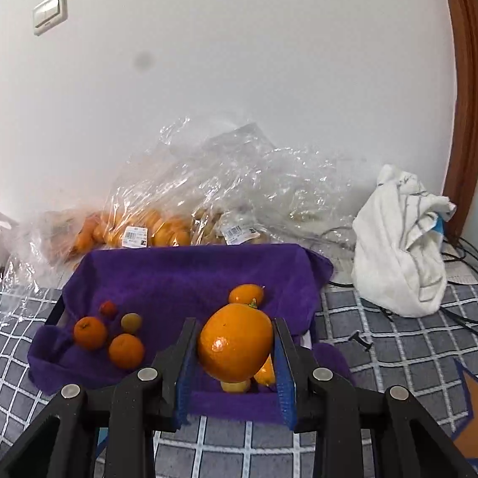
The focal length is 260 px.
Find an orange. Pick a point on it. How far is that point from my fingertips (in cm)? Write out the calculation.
Where the fingertips would meet: at (236, 331), depth: about 12.9 cm
Orange: at (235, 340), depth: about 9.9 cm
Forward = object depth - fingertip depth = 9.9 - 12.9 = -3.0 cm
Right of the fingertips: about -0.1 cm
Down from the fingertips: about -0.5 cm
Distance = sqrt(forward^2 + right^2 + down^2) = sqrt((-3.0)^2 + (-0.1)^2 + (-0.5)^2) = 3.0 cm
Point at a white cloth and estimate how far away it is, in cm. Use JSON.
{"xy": [398, 264], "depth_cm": 24.4}
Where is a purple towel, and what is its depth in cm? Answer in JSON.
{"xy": [167, 285], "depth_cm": 34.5}
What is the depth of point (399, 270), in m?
0.241
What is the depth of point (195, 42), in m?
0.306
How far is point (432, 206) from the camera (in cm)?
24.6
